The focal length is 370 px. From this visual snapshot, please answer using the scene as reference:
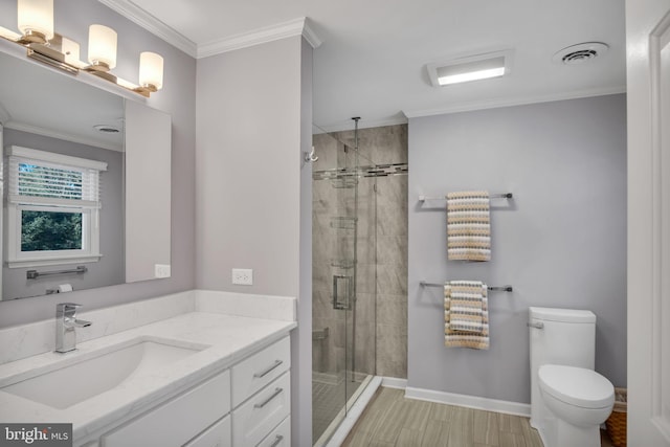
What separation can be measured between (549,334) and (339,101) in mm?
2330

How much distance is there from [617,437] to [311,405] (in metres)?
2.06

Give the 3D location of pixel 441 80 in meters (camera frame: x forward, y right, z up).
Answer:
(2.47, 0.72, 0.97)

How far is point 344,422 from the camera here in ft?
8.74

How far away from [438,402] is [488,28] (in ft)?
9.03

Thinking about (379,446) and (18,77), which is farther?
(379,446)

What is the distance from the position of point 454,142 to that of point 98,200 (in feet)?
8.38

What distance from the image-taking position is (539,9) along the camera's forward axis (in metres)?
1.74

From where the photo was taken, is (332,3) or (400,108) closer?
(332,3)

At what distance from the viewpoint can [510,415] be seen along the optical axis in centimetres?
284

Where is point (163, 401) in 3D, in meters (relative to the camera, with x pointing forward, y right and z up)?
(1.13, -0.53, -0.55)

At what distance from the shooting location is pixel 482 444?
8.05ft

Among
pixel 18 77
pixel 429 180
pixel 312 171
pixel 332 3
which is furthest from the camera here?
pixel 429 180

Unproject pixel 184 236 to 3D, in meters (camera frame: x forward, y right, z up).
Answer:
(2.08, -0.85, -0.07)

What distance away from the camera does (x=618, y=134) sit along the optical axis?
8.70ft

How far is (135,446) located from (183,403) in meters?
0.18

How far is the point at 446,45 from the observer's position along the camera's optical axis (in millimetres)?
2076

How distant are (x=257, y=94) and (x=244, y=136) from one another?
0.24 meters

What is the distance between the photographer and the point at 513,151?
9.46 feet

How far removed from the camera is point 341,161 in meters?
2.79

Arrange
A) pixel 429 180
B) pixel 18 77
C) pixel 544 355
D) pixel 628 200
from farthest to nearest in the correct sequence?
pixel 429 180 > pixel 544 355 > pixel 18 77 > pixel 628 200

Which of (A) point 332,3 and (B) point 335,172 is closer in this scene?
(A) point 332,3

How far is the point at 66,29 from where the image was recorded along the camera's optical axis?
1515 millimetres
